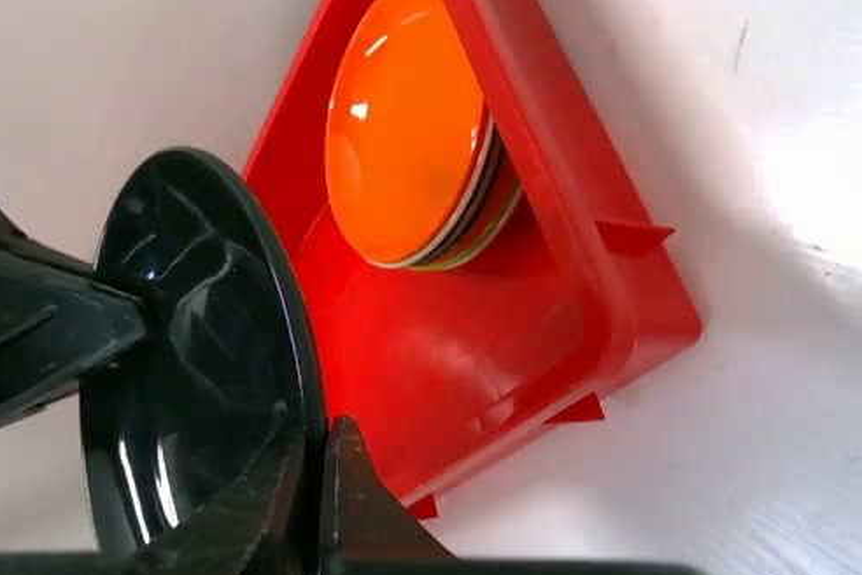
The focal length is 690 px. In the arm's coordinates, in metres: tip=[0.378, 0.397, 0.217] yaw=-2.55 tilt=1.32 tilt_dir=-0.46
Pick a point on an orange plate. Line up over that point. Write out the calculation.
Orange plate: pixel (402, 121)
Going straight down, the gripper lands at: (827, 429)
Error right in the picture ~ -0.171 m
Error up in the picture ~ 0.167 m
Picture right, in the arm's axes = (cos(yaw), sin(yaw)) = (cos(-2.55), sin(-2.55)) = (-0.830, -0.558)
Picture up, in the arm's axes = (-sin(yaw), cos(yaw)) = (0.558, -0.830)
Move = error right * picture right + error up * picture up = -0.171 * (-0.830, -0.558) + 0.167 * (0.558, -0.830) = (0.235, -0.043) m
New position = tip + move = (0.378, 0.397) + (0.235, -0.043) = (0.613, 0.354) m
Length of the move = sqrt(0.235**2 + (-0.043)**2) = 0.239 m
Already lined up (within 0.02 m)? 0.239 >= 0.02, so no
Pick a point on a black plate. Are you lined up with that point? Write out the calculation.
Black plate: pixel (193, 367)
Going straight down, the gripper lands at: (827, 429)
Error right in the picture ~ -0.061 m
Error up in the picture ~ 0.018 m
Picture right, in the arm's axes = (cos(yaw), sin(yaw)) = (cos(-2.55), sin(-2.55)) = (-0.830, -0.558)
Picture up, in the arm's axes = (-sin(yaw), cos(yaw)) = (0.558, -0.830)
Move = error right * picture right + error up * picture up = -0.061 * (-0.830, -0.558) + 0.018 * (0.558, -0.830) = (0.061, 0.019) m
New position = tip + move = (0.378, 0.397) + (0.061, 0.019) = (0.439, 0.416) m
Length of the move = sqrt(0.061**2 + 0.019**2) = 0.064 m
Lined up (within 0.02 m)? 0.064 >= 0.02, so no
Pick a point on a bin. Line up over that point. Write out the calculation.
Bin: pixel (542, 330)
Going straight down, the gripper lands at: (827, 429)
Error right in the picture ~ -0.128 m
Error up in the picture ~ 0.050 m
Picture right, in the arm's axes = (cos(yaw), sin(yaw)) = (cos(-2.55), sin(-2.55)) = (-0.830, -0.558)
Picture up, in the arm's axes = (-sin(yaw), cos(yaw)) = (0.558, -0.830)
Move = error right * picture right + error up * picture up = -0.128 * (-0.830, -0.558) + 0.050 * (0.558, -0.830) = (0.134, 0.030) m
New position = tip + move = (0.378, 0.397) + (0.134, 0.030) = (0.512, 0.427) m
Length of the move = sqrt(0.134**2 + 0.030**2) = 0.137 m
Already lined up (within 0.02 m)? 0.137 >= 0.02, so no
